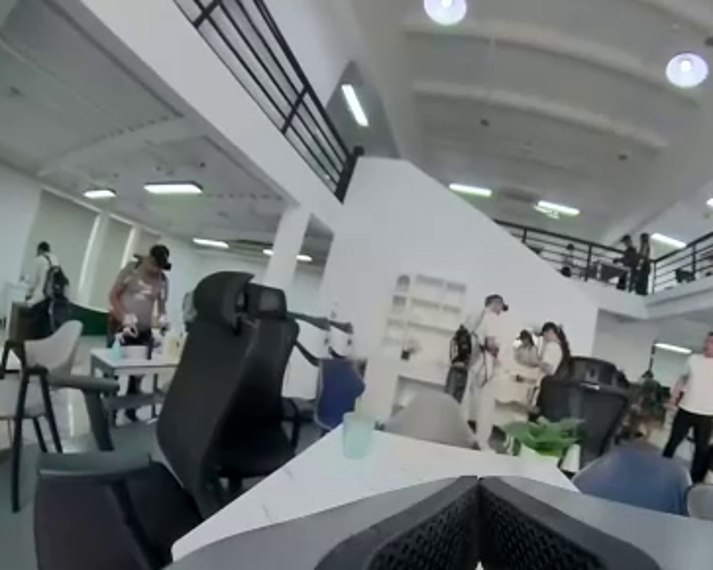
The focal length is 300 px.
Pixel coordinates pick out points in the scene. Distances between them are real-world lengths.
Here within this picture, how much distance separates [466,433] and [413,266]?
284.7cm

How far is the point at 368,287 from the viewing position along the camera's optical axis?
13.298 ft

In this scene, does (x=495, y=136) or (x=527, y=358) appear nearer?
(x=527, y=358)

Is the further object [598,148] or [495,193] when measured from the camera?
[495,193]

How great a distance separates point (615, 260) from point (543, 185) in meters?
3.086

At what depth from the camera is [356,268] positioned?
4.197 metres

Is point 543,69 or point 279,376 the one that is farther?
point 543,69

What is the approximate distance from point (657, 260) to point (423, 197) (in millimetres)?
4970

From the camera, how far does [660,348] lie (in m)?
4.263

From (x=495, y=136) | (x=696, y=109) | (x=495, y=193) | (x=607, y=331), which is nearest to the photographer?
(x=696, y=109)

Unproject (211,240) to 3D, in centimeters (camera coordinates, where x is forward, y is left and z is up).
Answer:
(683.8, 321.1, 99.5)

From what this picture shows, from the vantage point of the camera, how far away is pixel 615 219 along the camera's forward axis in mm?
6070

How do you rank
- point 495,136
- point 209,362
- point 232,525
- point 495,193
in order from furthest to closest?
point 495,193
point 495,136
point 209,362
point 232,525

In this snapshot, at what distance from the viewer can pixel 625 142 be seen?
4.213 metres

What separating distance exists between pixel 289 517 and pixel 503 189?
867.1 cm

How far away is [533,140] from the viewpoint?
5.536m

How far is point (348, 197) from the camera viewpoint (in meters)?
4.592

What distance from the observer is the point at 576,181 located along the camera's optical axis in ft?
19.230

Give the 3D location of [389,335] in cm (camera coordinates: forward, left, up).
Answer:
(379.8, -40.7, -63.6)

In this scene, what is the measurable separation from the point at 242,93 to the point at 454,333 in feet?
10.936

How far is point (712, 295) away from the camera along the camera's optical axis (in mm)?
2181

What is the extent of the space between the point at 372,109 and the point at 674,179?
6.418m

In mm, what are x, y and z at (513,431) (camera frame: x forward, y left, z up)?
(602, -370, -365)
